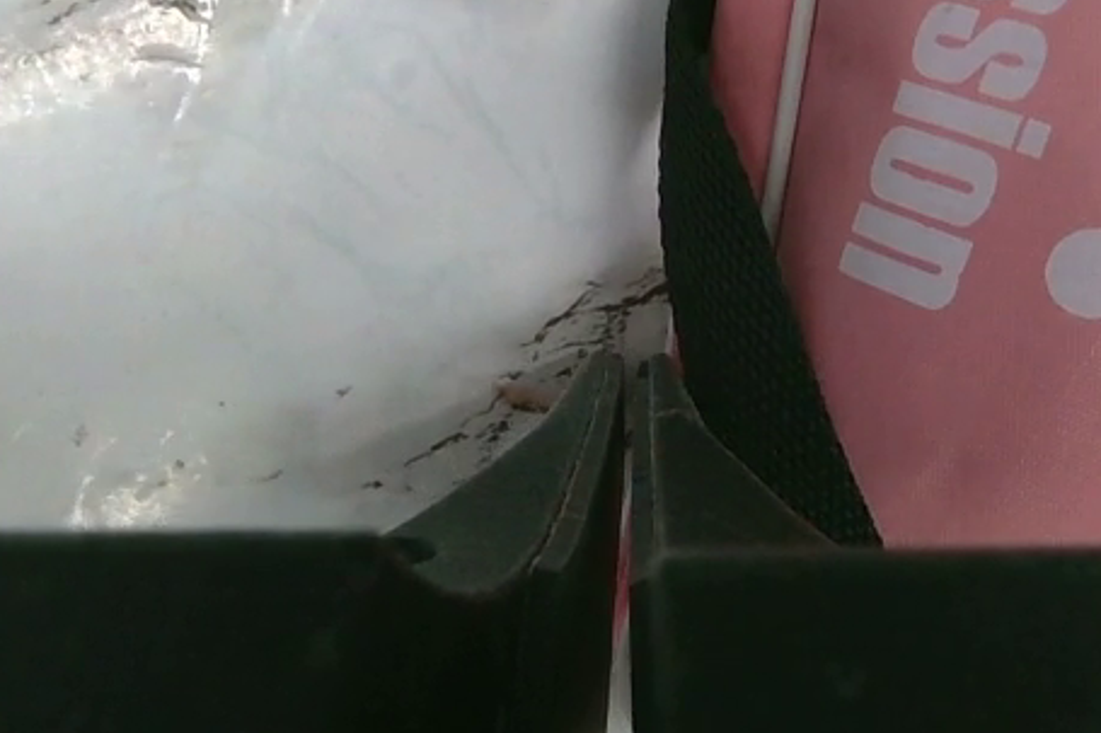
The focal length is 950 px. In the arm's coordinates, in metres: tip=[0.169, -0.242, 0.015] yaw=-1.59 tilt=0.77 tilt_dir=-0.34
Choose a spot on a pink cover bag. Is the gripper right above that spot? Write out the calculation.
Pink cover bag: pixel (1078, 30)
Spot straight below the gripper: (623, 368)
Error right in the picture ≈ 0.047 m
Error up in the picture ≈ 0.050 m
Picture right, in the arm's axes = (cos(yaw), sin(yaw)) = (cos(-1.59), sin(-1.59)) = (-0.019, -1.000)
Picture up, in the arm's axes = (-sin(yaw), cos(yaw)) = (1.000, -0.019)
Move = error right × picture right + error up × picture up = 0.047 × (-0.019, -1.000) + 0.050 × (1.000, -0.019) = (0.049, -0.048) m
Goal = tip + move = (0.169, -0.242) + (0.049, -0.048) = (0.218, -0.290) m
Length of the move = √(0.049² + (-0.048)²) = 0.069 m
Lined up (within 0.02 m)? 0.069 ≥ 0.02, so no
